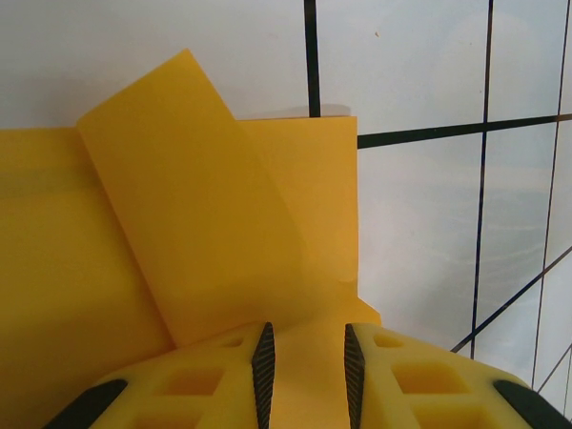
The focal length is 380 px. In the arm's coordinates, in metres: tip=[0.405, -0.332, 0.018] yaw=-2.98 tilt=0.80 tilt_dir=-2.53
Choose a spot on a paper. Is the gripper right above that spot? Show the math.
Paper: pixel (191, 210)
Going straight down, the gripper lands at: (293, 331)
Gap right in the picture ≈ -0.027 m
Gap up in the picture ≈ 0.035 m
Picture right, in the arm's axes = (cos(yaw), sin(yaw)) = (cos(-2.98), sin(-2.98)) = (-0.987, -0.161)
Picture up, in the arm's axes = (-sin(yaw), cos(yaw)) = (0.161, -0.987)
Move = gap right × picture right + gap up × picture up = -0.027 × (-0.987, -0.161) + 0.035 × (0.161, -0.987) = (0.032, -0.030) m
Goal = tip + move = (0.405, -0.332) + (0.032, -0.030) = (0.437, -0.362) m
Distance to move = √(0.032² + (-0.030)²) = 0.044 m
Lined up (within 0.02 m)? 0.044 ≥ 0.02, so no
